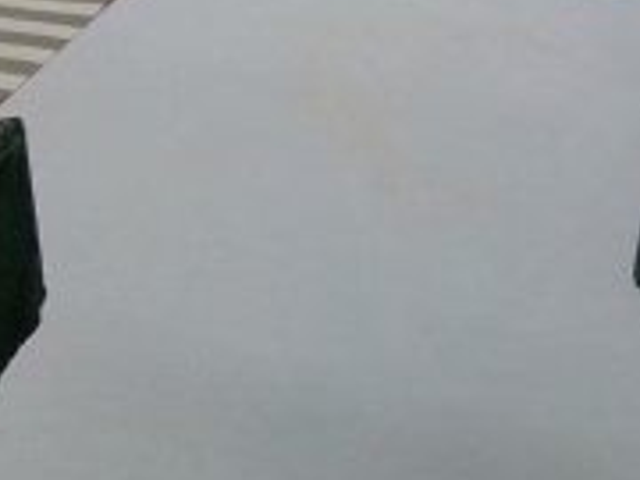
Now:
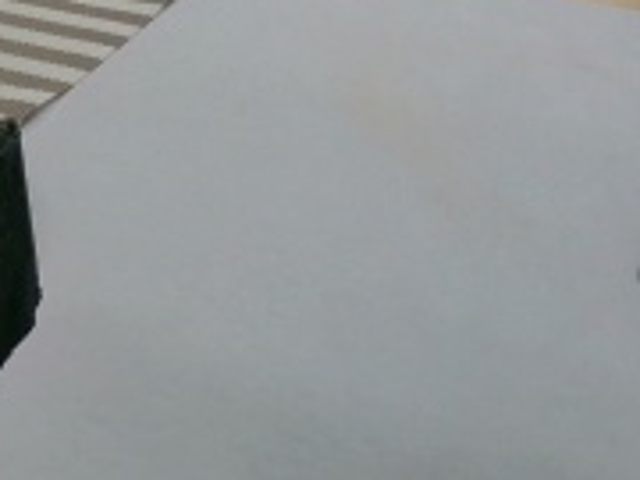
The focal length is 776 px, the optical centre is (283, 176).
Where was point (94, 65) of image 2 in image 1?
[33, 70]
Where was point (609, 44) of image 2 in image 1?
[551, 15]
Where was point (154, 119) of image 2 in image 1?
[95, 120]
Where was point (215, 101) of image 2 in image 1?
[156, 98]
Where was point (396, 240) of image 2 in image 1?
[339, 225]
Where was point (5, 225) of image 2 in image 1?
on the gripper
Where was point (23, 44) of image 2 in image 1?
out of view
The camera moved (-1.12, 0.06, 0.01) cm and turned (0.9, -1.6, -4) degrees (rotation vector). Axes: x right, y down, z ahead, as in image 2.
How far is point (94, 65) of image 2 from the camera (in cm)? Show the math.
Match in image 1: (33, 70)
Lens distortion: small
Without the rotation = (33, 70) rotated by (-0.9, 1.6, 4) degrees = (65, 67)
Parallax in x = 65 − 94 = -29 px
Pixels from centre = 65 − 283 = -218 px
Depth = (focal length × move right − pixels from centre × move ahead) / parallax = (776 × (-1.12) − (-218) × 0.01) / (-29) = (-869.12 − (-2.18)) / (-29) = -866.94 / (-29) = 29.9 cm
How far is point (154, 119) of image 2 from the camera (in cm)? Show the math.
Match in image 1: (95, 120)
Lens distortion: small
Without the rotation = (95, 120) rotated by (-0.9, 1.6, 4) degrees = (122, 120)
Parallax in x = 122 − 154 = -32 px
Pixels from centre = 122 − 283 = -161 px
Depth = (focal length × move right − pixels from centre × move ahead) / parallax = (776 × (-1.12) − (-161) × 0.01) / (-32) = (-869.12 − (-1.61)) / (-32) = -867.51 / (-32) = 27.1 cm
